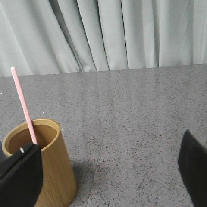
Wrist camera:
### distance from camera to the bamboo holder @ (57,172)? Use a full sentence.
In this image, the depth of the bamboo holder @ (57,172) is roughly 30 centimeters.

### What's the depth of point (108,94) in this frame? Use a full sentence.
The estimated depth of point (108,94) from the camera is 64 centimeters.

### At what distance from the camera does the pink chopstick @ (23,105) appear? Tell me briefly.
The depth of the pink chopstick @ (23,105) is 29 centimeters.

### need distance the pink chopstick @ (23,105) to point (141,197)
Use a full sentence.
The Euclidean distance from the pink chopstick @ (23,105) to point (141,197) measures 23 centimeters.

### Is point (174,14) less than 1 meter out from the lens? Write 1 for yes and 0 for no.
1

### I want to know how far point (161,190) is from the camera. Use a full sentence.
From where the picture was taken, point (161,190) is about 35 centimeters away.

